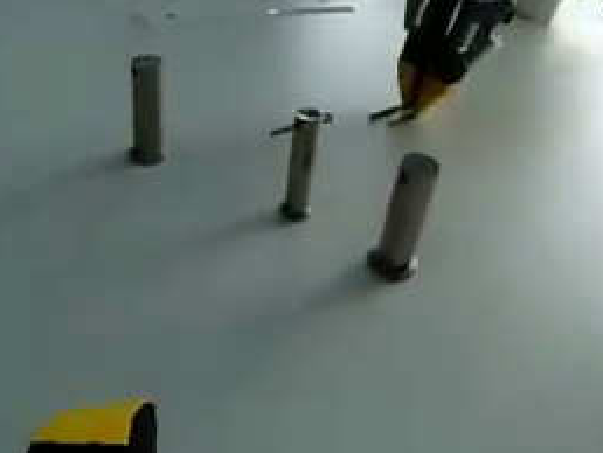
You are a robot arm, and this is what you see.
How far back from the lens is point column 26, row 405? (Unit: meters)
around 0.174 meters
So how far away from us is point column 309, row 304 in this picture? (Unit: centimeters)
around 23.6 centimeters
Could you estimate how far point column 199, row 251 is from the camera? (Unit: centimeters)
around 25.5 centimeters
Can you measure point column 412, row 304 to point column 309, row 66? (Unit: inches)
around 11.4 inches
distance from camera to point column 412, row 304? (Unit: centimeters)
around 24.3 centimeters
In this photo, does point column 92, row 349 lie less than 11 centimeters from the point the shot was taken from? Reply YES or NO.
NO
